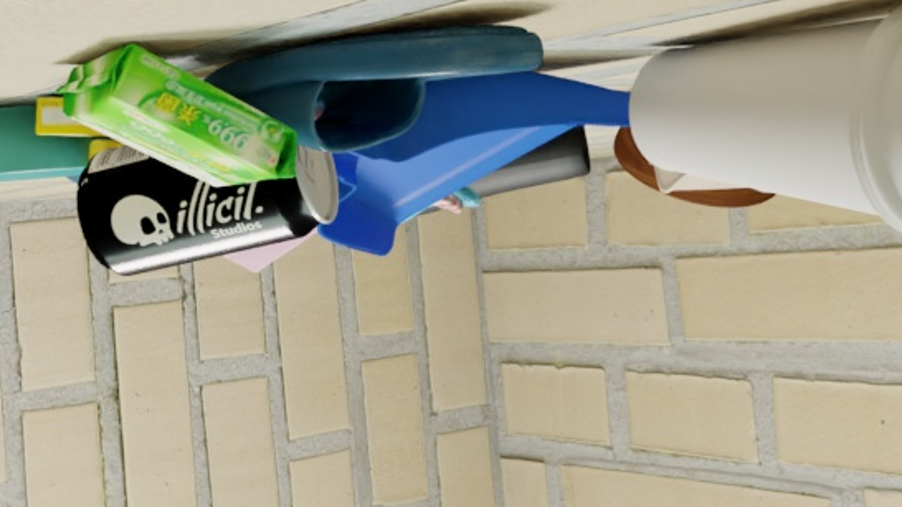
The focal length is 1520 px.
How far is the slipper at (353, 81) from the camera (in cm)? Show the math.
Edges: (226, 92), (540, 40)
True size parallel to the image plane ≈ 17.0 cm
Size in pixels = √((540 - 226)² + (92 - 40)²) = 318 px
Distance = focal length × true size / size in pixels = 1520 × 17.0 / 318 = 81.3 cm
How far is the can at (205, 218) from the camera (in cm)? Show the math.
Edges: (77, 214), (339, 197)
True size parallel to the image plane ≈ 16.1 cm
Size in pixels = √((339 - 77)² + (214 - 197)²) = 263 px
Distance = focal length × true size / size in pixels = 1520 × 16.1 / 263 = 93.0 cm
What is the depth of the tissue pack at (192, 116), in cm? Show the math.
Edges: (75, 65), (293, 173)
True size parallel to the image plane ≈ 12.7 cm
Size in pixels = √((293 - 75)² + (173 - 65)²) = 243 px
Distance = focal length × true size / size in pixels = 1520 × 12.7 / 243 = 79.4 cm
